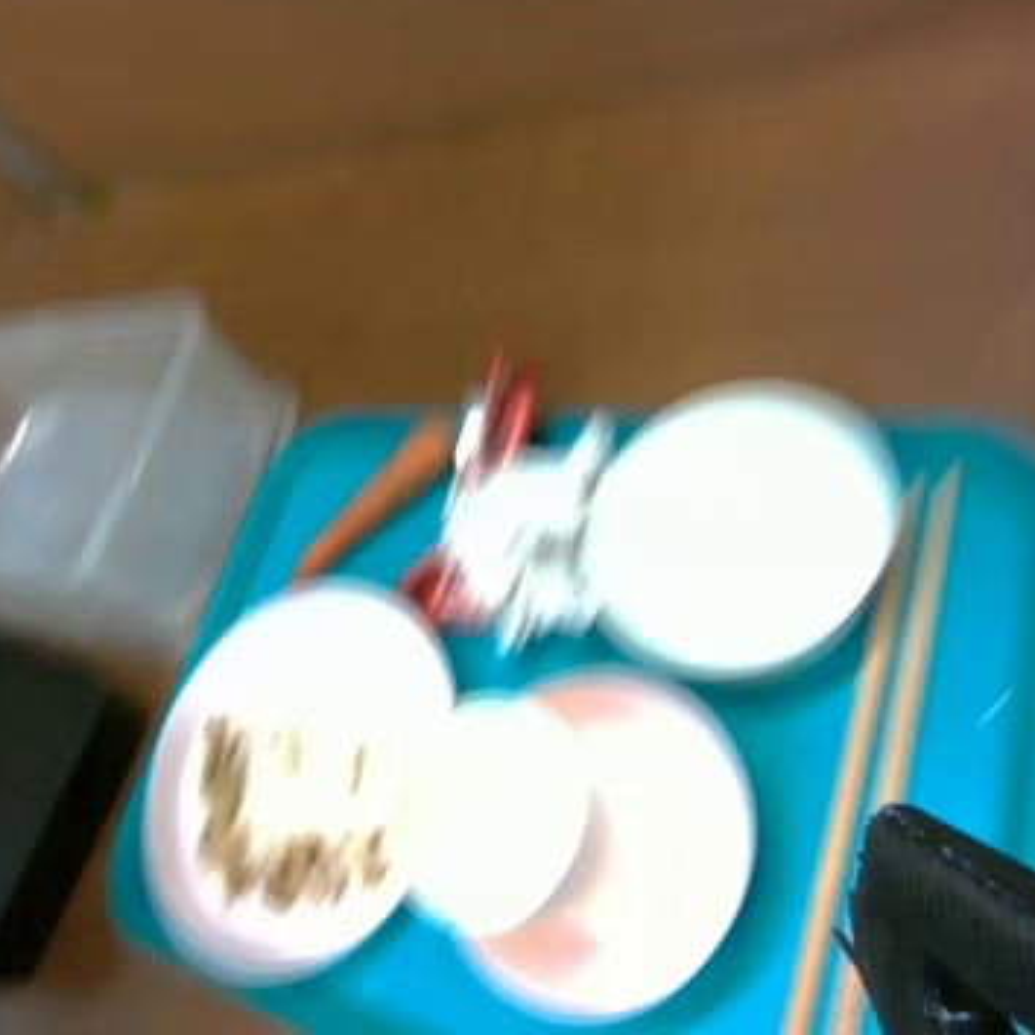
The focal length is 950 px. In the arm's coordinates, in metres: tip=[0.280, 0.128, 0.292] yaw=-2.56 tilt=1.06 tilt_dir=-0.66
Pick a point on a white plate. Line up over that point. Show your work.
White plate: pixel (328, 659)
Spot straight below the gripper: (848, 1014)
Offset right in the picture ≈ -0.217 m
Offset up in the picture ≈ 0.169 m
Picture right, in the arm's axes = (cos(yaw), sin(yaw)) = (cos(-2.56), sin(-2.56)) = (-0.836, -0.549)
Picture up, in the arm's axes = (-sin(yaw), cos(yaw)) = (0.549, -0.836)
Move = offset right × picture right + offset up × picture up = -0.217 × (-0.836, -0.549) + 0.169 × (0.549, -0.836) = (0.274, -0.022) m
Target = tip + move = (0.280, 0.128) + (0.274, -0.022) = (0.554, 0.106) m
Distance to move = √(0.274² + (-0.022)²) = 0.275 m
Lined up already (within 0.02 m)? 0.275 ≥ 0.02, so no
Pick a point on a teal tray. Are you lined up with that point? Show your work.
Teal tray: pixel (399, 986)
Spot straight below the gripper: (848, 1014)
Offset right in the picture ≈ -0.177 m
Offset up in the picture ≈ 0.015 m
Picture right, in the arm's axes = (cos(yaw), sin(yaw)) = (cos(-2.56), sin(-2.56)) = (-0.836, -0.549)
Picture up, in the arm's axes = (-sin(yaw), cos(yaw)) = (0.549, -0.836)
Move = offset right × picture right + offset up × picture up = -0.177 × (-0.836, -0.549) + 0.015 × (0.549, -0.836) = (0.156, 0.085) m
Target = tip + move = (0.280, 0.128) + (0.156, 0.085) = (0.436, 0.213) m
Distance to move = √(0.156² + 0.085²) = 0.178 m
Lined up (within 0.02 m)? 0.178 ≥ 0.02, so no
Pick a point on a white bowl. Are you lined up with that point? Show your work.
White bowl: pixel (744, 498)
Spot straight below the gripper: (848, 1014)
Offset right in the picture ≈ 0.005 m, ignoring height (the point only appears left of the landing spot because of the viewpoint)
Offset up in the picture ≈ 0.184 m
Picture right, in the arm's axes = (cos(yaw), sin(yaw)) = (cos(-2.56), sin(-2.56)) = (-0.836, -0.549)
Picture up, in the arm's axes = (-sin(yaw), cos(yaw)) = (0.549, -0.836)
Move = offset right × picture right + offset up × picture up = 0.005 × (-0.836, -0.549) + 0.184 × (0.549, -0.836) = (0.097, -0.157) m
Target = tip + move = (0.280, 0.128) + (0.097, -0.157) = (0.377, -0.029) m
Distance to move = √(0.097² + (-0.157)²) = 0.185 m
Lined up (within 0.02 m)? 0.185 ≥ 0.02, so no
